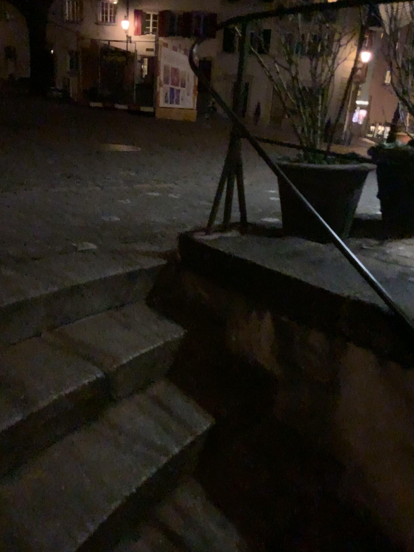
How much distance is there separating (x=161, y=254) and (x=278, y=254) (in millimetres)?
545

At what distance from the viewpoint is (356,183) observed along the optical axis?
2.07 m

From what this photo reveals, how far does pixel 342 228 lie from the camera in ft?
7.13

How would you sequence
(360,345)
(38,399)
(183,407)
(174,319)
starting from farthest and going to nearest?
(174,319) → (183,407) → (360,345) → (38,399)

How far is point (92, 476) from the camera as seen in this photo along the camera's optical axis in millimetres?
1273

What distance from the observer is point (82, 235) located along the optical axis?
230 centimetres

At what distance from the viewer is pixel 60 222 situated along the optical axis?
8.24ft

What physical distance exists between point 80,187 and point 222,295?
194 centimetres

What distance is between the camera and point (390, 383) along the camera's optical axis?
1431 millimetres

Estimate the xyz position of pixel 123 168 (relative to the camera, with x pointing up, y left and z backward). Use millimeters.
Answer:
(971, 795, -4352)

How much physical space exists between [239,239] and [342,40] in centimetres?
91

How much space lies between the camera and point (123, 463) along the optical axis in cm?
133

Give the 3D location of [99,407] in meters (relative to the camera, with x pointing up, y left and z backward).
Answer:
(-0.45, 0.35, -1.50)

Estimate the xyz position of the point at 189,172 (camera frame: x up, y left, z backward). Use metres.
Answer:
(0.91, 0.15, -4.26)

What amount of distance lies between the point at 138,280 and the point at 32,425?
810 millimetres

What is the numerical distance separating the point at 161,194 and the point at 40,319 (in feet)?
6.21

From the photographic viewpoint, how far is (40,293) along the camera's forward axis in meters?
1.63

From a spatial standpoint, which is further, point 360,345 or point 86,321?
point 86,321

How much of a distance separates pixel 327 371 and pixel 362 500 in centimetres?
46

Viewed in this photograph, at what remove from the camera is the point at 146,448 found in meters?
1.40

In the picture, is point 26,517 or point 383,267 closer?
point 26,517

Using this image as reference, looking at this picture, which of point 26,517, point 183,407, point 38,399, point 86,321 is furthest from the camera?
point 86,321

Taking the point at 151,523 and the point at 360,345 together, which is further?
the point at 360,345
